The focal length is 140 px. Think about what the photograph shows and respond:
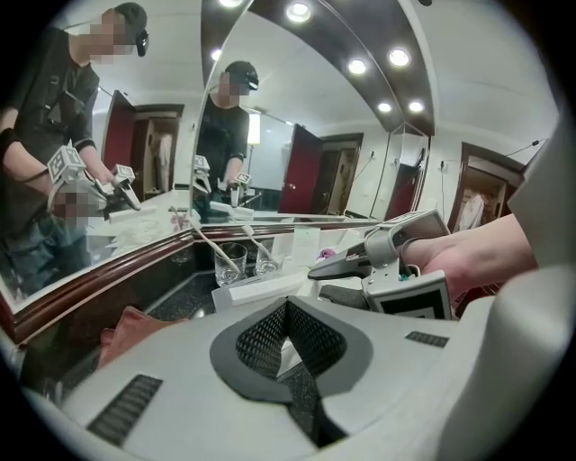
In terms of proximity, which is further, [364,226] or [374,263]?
[364,226]

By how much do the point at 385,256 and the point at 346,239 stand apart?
61.2 centimetres

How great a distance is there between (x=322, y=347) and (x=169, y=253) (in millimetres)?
300

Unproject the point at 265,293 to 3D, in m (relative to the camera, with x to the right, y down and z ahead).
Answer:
(-0.038, 0.127, 0.250)

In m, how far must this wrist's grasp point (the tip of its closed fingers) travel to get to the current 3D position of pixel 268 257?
0.271

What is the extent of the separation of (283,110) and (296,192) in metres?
1.267

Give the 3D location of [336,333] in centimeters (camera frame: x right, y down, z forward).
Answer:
(2.6, 5.2, 5.5)

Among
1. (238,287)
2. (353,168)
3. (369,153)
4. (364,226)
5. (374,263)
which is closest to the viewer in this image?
(374,263)

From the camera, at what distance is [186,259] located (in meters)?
0.275

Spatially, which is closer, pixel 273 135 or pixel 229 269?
pixel 229 269

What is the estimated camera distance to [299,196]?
207.8cm

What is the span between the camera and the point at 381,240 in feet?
0.360

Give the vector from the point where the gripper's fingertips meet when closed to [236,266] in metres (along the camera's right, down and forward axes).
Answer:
(-0.123, 0.036, 0.198)

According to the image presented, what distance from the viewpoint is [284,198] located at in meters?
1.899

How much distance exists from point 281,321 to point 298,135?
2.043m

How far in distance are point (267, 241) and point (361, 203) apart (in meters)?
1.594

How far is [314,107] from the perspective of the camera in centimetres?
142.7

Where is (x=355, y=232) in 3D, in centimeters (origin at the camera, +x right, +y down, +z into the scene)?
(37.4, 2.2, 65.8)

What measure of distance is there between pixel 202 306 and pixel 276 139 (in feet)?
8.073

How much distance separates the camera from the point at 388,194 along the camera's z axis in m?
1.305

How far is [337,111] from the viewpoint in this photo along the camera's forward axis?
1372 mm

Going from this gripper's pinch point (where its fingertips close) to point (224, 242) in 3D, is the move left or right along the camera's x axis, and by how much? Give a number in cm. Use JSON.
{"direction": "left", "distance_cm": 15.8}

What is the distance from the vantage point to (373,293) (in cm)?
8.3

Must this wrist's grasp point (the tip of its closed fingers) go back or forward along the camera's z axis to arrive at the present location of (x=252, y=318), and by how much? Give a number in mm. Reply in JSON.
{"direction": "back", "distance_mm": 42}

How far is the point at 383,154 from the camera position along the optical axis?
127.6 centimetres

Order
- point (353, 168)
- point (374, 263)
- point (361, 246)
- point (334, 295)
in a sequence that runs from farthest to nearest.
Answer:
point (353, 168)
point (334, 295)
point (361, 246)
point (374, 263)

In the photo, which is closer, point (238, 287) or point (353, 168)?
point (238, 287)
